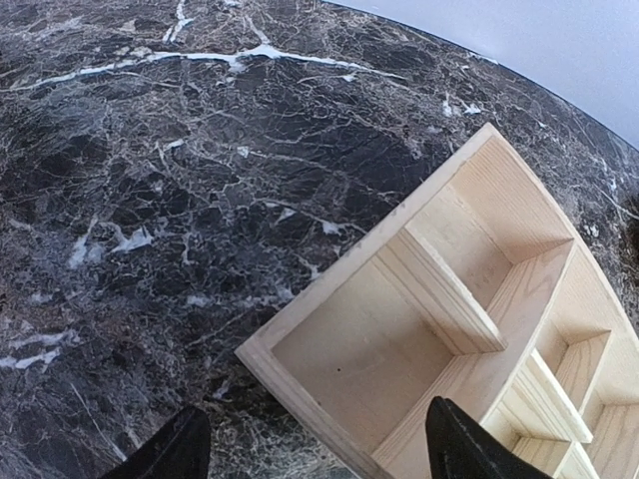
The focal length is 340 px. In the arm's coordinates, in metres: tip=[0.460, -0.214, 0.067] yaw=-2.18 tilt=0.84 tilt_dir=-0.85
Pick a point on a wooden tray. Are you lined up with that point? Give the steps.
Wooden tray: at (473, 299)
Going straight down, the gripper lands at: (318, 419)
Error right in the picture ~ 0.069 m
Error up in the picture ~ 0.039 m
Picture right, in the arm's axes = (cos(yaw), sin(yaw)) = (cos(-2.18), sin(-2.18)) = (-0.572, -0.820)
Picture up, in the arm's axes = (-sin(yaw), cos(yaw)) = (0.820, -0.572)
Move = error right * picture right + error up * picture up = 0.069 * (-0.572, -0.820) + 0.039 * (0.820, -0.572) = (-0.007, -0.079) m
New position = tip + move = (0.460, -0.214) + (-0.007, -0.079) = (0.453, -0.293) m
Length of the move = sqrt((-0.007)**2 + (-0.079)**2) = 0.079 m
Lined up (within 0.02 m)? 0.079 >= 0.02, so no
